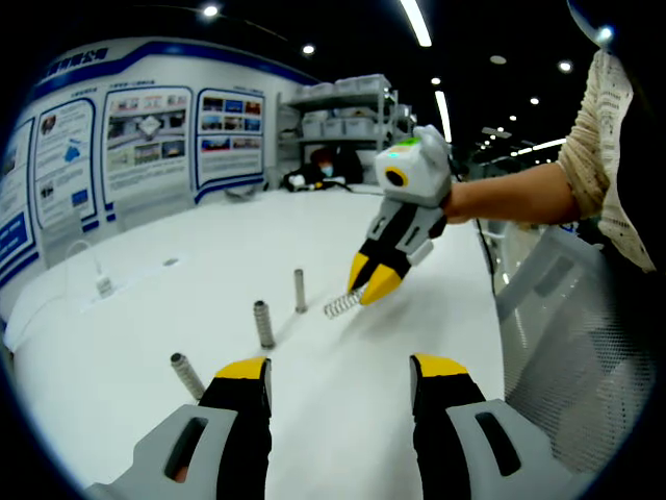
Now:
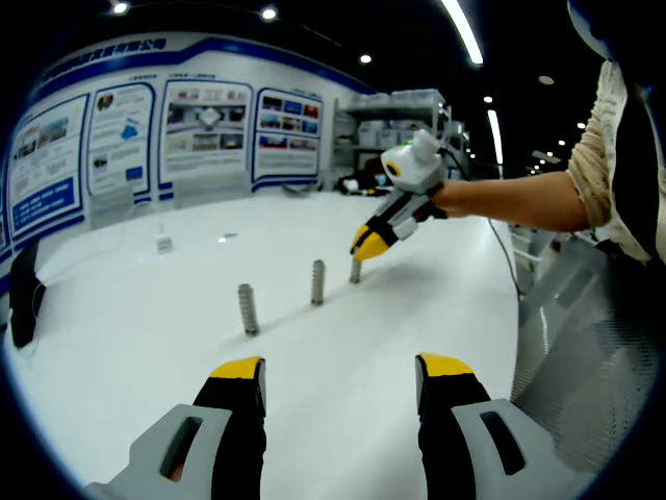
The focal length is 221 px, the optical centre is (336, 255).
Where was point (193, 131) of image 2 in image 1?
[134, 143]
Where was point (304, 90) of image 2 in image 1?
[245, 86]
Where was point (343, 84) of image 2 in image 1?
[285, 77]
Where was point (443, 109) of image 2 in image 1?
[389, 94]
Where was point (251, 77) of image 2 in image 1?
[191, 79]
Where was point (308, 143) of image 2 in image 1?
[251, 141]
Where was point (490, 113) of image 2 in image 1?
[438, 93]
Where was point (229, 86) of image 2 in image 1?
[169, 91]
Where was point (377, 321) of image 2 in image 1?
[347, 358]
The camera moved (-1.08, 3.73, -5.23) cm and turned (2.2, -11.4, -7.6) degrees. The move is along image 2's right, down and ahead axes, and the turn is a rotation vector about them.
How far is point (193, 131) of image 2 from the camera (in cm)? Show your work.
In image 1: (134, 143)
Lens distortion: too large to triangulate
Depth by eye ≈ 148.1 cm
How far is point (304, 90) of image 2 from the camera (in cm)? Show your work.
In image 1: (245, 86)
Lens distortion: too large to triangulate
Depth by eye ≈ 213.7 cm
